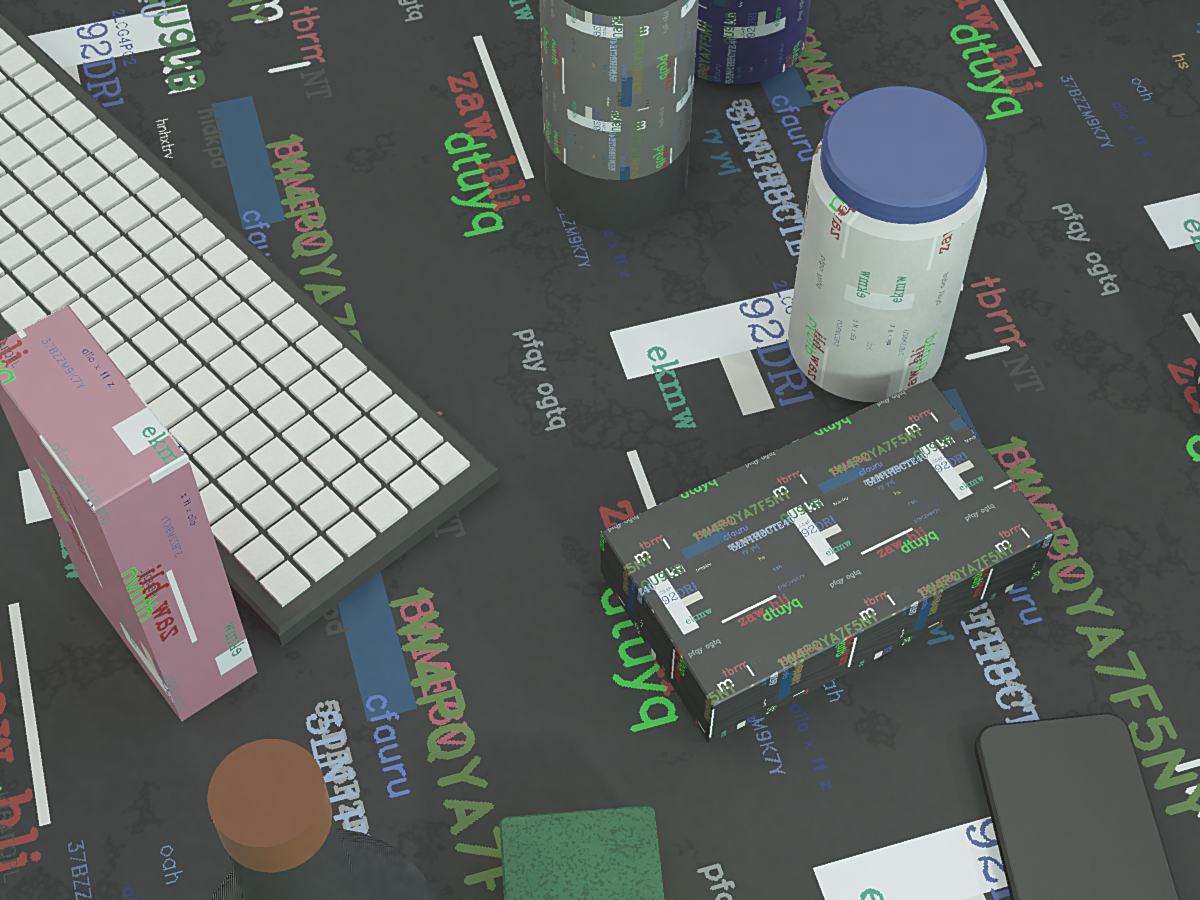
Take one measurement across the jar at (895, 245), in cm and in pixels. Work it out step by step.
Real size ≈ 7.5 cm
Endpoints: (802, 232), (968, 256)
Apparent size = √((968 - 802)² + (256 - 232)²) = 168 px
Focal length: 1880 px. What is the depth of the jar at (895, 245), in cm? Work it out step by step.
Depth = focal length × real size / apparent size = 1880 × 7.5 / 168 = 83.9 cm
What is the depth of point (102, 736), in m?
0.821
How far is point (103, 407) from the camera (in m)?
0.704
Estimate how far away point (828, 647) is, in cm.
80.4
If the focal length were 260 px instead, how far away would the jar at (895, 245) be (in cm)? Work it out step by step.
Depth = focal length × real size / apparent size = 260 × 7.5 / 168 = 11.6 cm
